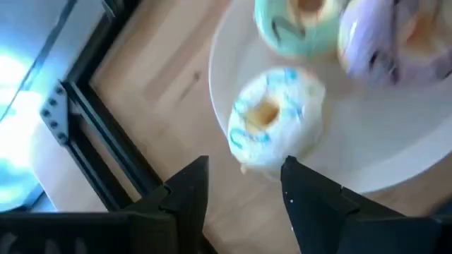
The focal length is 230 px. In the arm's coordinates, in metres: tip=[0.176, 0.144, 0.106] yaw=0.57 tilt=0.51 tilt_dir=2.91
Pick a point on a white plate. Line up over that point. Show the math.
White plate: pixel (386, 138)
Where the gripper would land: (268, 158)
Gap right in the picture ≈ 0.080 m
Gap up in the picture ≈ 0.013 m
Picture right, in the arm's axes = (cos(yaw), sin(yaw)) = (cos(0.57), sin(0.57)) = (0.842, 0.540)
Picture up, in the arm's axes = (-sin(yaw), cos(yaw)) = (-0.540, 0.842)
Move = gap right × picture right + gap up × picture up = 0.080 × (0.842, 0.540) + 0.013 × (-0.540, 0.842) = (0.060, 0.054) m
Goal = tip + move = (0.176, 0.144) + (0.060, 0.054) = (0.236, 0.198) m
Distance to move = √(0.060² + 0.054²) = 0.081 m
Lined up already (within 0.02 m)? 0.081 ≥ 0.02, so no
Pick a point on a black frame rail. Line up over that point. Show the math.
Black frame rail: pixel (74, 106)
Where the gripper would land: (268, 158)
Gap right in the picture ≈ -0.245 m
Gap up in the picture ≈ 0.049 m
Picture right, in the arm's axes = (cos(yaw), sin(yaw)) = (cos(0.57), sin(0.57)) = (0.842, 0.540)
Picture up, in the arm's axes = (-sin(yaw), cos(yaw)) = (-0.540, 0.842)
Move = gap right × picture right + gap up × picture up = -0.245 × (0.842, 0.540) + 0.049 × (-0.540, 0.842) = (-0.233, -0.091) m
Goal = tip + move = (0.176, 0.144) + (-0.233, -0.091) = (-0.057, 0.053) m
Distance to move = √((-0.233)² + (-0.091)²) = 0.250 m
Lined up already (within 0.02 m)? 0.250 ≥ 0.02, so no
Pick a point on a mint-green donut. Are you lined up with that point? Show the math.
Mint-green donut: pixel (313, 45)
Where the gripper would land: (268, 158)
Gap right in the picture ≈ 0.029 m
Gap up in the picture ≈ 0.080 m
Picture right, in the arm's axes = (cos(yaw), sin(yaw)) = (cos(0.57), sin(0.57)) = (0.842, 0.540)
Picture up, in the arm's axes = (-sin(yaw), cos(yaw)) = (-0.540, 0.842)
Move = gap right × picture right + gap up × picture up = 0.029 × (0.842, 0.540) + 0.080 × (-0.540, 0.842) = (-0.019, 0.083) m
Goal = tip + move = (0.176, 0.144) + (-0.019, 0.083) = (0.157, 0.227) m
Distance to move = √((-0.019)² + 0.083²) = 0.085 m
Lined up (within 0.02 m)? 0.085 ≥ 0.02, so no
